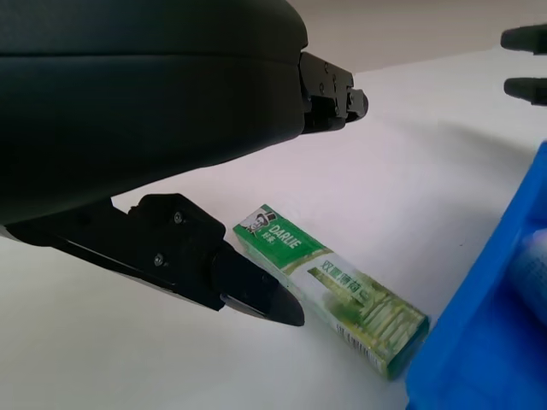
(1) Distance between the toothpaste box at (341,291) and the spot at (428,309) please
In millimeters, please. Return JSON.
Solution: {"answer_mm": 55}
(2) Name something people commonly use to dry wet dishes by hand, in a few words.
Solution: A tea towel
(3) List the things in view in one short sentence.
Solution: A black robot gripper, a green Darlie box and part of a blue container are on or above a white surface.
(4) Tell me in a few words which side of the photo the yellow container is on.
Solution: Right side, but it's blue, not yellow.
(5) What's the depth to the toothpaste box at (341,291) in millimeters? Return JSON.
Solution: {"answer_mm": 179}
(6) Looking at this photo, what's the depth of the spot at (427,306) in millimeters? Return JSON.
Solution: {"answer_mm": 191}
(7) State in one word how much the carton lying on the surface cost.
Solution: Unknown
